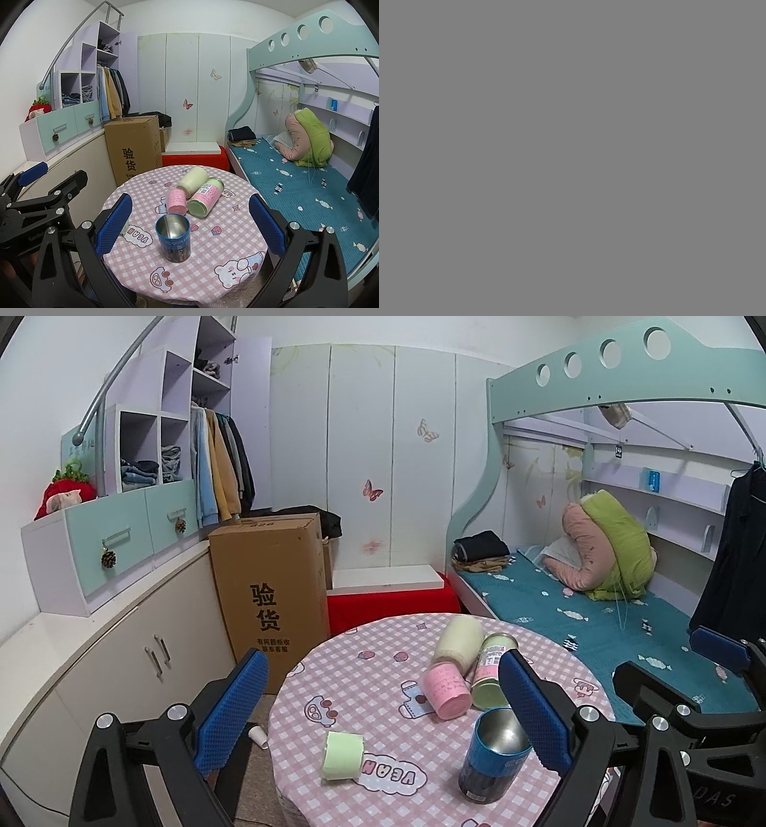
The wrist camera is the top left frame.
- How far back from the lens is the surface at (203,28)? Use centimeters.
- 130.9cm
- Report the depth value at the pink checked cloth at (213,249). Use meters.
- 0.299m
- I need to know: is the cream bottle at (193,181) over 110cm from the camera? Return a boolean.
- false
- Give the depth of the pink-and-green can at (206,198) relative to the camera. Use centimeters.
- 39.3cm
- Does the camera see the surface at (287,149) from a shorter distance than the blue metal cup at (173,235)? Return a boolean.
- false
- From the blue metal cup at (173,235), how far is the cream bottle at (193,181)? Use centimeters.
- 23.4cm
